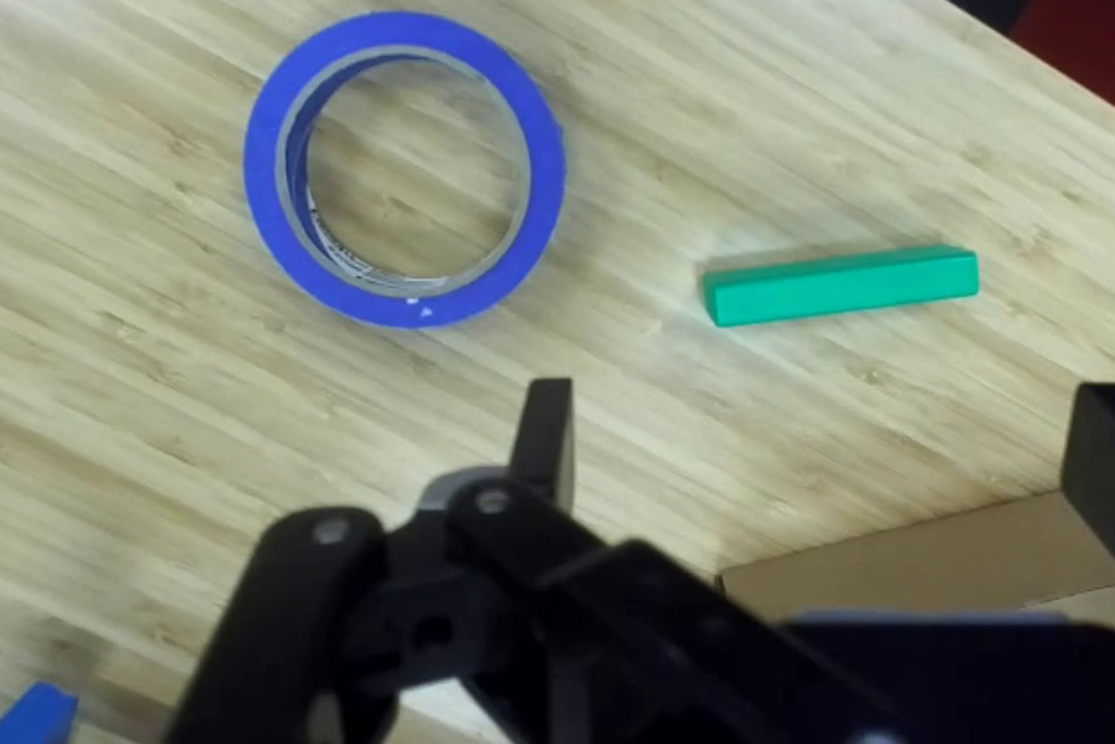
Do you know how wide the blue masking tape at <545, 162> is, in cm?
10.2 centimetres.
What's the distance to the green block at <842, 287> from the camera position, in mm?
306 millimetres.
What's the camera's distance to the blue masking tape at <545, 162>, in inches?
11.7 inches.
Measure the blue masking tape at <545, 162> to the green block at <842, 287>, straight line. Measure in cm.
10.7 centimetres.
